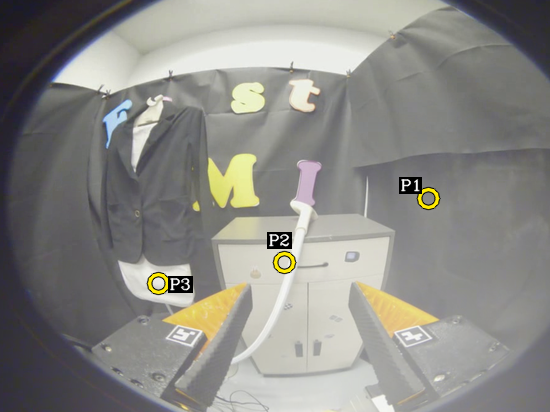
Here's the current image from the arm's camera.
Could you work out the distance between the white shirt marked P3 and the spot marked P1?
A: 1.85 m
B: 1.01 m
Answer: B
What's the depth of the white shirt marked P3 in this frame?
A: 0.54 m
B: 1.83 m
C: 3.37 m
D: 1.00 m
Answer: A
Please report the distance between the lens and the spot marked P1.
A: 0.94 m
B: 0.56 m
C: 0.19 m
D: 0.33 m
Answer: B
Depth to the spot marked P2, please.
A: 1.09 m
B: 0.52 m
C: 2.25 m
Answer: B
